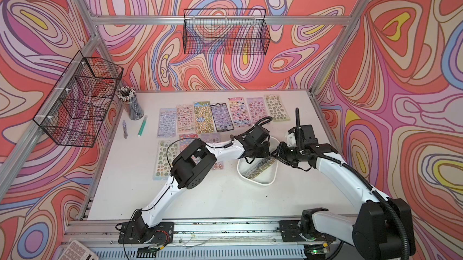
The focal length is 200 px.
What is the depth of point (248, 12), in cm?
91.6
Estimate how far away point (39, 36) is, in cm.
65.0
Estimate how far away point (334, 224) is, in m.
0.556
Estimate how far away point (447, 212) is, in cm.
56.0
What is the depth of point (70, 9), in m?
0.799
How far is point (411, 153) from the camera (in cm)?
65.7
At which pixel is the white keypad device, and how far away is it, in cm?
(74, 252), 69.3 cm
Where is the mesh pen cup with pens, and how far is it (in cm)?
(126, 95), 96.5 cm
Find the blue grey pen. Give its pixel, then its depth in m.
(124, 124), 1.054 m
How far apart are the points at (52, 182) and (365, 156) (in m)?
1.241
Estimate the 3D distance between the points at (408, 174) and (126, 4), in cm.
126.1
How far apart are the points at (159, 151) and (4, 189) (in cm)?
53.8
